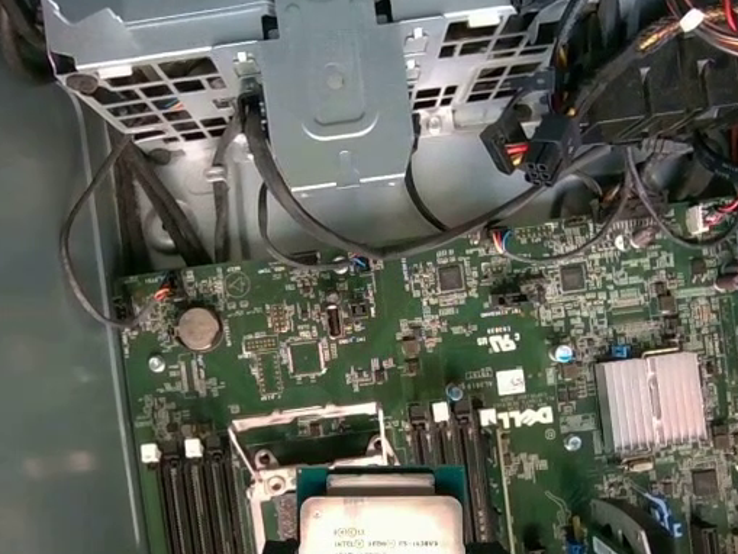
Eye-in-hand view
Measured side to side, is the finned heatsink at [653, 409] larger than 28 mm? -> Yes
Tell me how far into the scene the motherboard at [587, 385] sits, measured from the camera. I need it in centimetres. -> I'd say 27.5 cm.
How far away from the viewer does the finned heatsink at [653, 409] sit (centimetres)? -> Maybe 26.5 cm.
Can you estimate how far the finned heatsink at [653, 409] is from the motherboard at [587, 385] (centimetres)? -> The distance is about 3.0 cm.
